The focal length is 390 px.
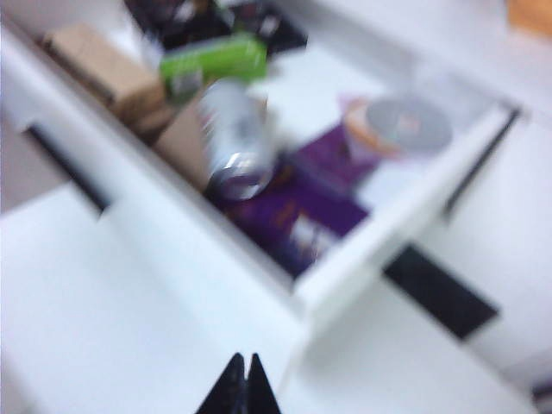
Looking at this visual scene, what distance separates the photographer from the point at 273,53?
1.987 ft

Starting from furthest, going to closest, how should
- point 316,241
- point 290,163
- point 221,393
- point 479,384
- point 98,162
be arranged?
point 479,384 → point 290,163 → point 316,241 → point 98,162 → point 221,393

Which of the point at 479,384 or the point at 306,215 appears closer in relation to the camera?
the point at 306,215

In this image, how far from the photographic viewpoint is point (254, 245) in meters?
0.379

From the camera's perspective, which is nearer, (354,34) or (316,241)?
(316,241)

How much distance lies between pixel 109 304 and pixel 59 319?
6.1 centimetres

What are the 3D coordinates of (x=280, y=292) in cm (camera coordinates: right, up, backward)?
(0.0, -5.5, -24.8)

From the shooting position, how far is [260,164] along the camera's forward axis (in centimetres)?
38.6

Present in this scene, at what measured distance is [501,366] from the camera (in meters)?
0.588

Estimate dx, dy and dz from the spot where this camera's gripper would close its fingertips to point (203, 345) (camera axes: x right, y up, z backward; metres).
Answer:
(-0.091, -0.144, -0.414)

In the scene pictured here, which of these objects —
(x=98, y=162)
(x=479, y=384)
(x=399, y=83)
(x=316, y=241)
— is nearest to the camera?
(x=98, y=162)

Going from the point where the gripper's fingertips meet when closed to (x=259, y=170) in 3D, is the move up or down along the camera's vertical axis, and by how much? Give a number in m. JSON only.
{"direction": "up", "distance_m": 0.072}

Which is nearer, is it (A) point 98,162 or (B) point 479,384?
(A) point 98,162

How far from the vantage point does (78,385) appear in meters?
0.466

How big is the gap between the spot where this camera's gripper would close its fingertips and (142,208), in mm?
246

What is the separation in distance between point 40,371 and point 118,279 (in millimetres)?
138

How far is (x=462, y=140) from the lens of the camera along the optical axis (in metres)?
0.374

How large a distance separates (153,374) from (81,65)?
0.378 m

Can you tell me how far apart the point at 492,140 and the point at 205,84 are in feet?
1.158

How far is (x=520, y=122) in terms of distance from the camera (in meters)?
0.377

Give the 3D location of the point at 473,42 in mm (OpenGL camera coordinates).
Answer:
(197, 166, -401)

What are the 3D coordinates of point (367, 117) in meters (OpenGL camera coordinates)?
(0.119, 0.120, -0.537)

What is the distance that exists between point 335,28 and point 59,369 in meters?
0.607

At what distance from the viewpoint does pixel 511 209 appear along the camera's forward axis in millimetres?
436

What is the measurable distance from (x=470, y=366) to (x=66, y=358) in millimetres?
519

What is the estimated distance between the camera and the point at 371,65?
1.972 ft

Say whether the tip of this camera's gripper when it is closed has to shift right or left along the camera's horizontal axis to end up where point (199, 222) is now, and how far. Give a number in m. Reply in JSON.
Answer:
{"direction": "left", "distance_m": 0.046}
